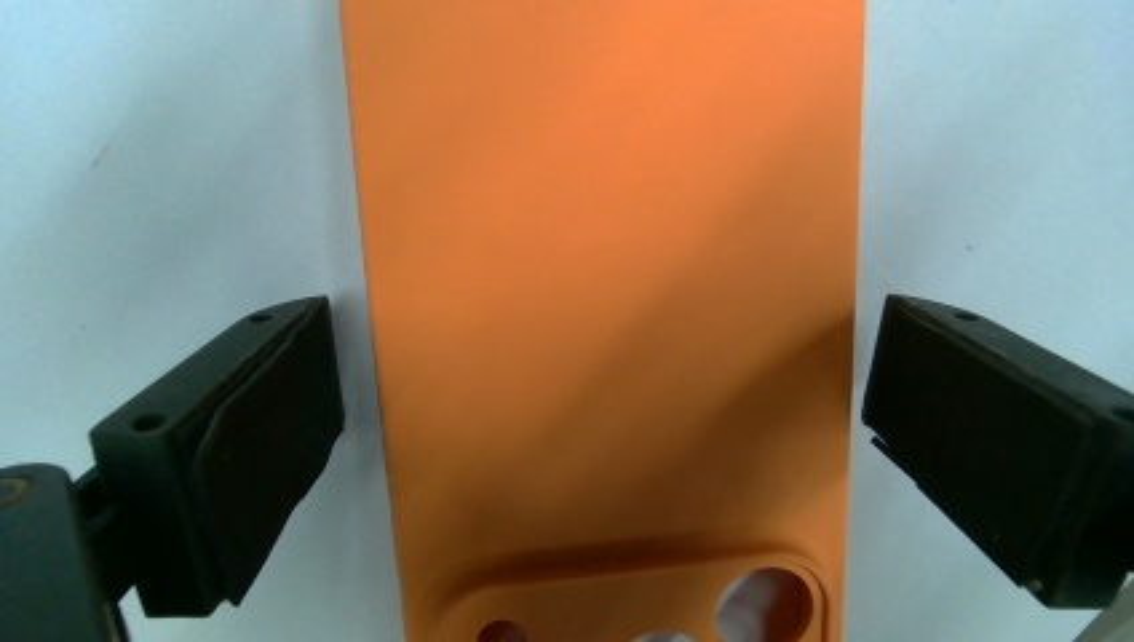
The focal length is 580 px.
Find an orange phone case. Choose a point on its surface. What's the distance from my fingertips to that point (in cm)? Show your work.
Where the fingertips would meet: at (618, 331), depth ≈ 11.2 cm
Orange phone case: at (608, 143), depth ≈ 8.0 cm
Forward = object depth − fingertip depth = 8.0 − 11.2 = -3.2 cm
Right of the fingertips ≈ -0.4 cm
Down from the fingertips ≈ -2.6 cm
Distance = √(forward² + right² + down²) = √((-3.2)² + (-0.4)² + (-2.6)²) = 4.1 cm
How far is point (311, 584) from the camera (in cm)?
10.4
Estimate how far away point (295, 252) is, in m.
0.095
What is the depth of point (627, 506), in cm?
8.8
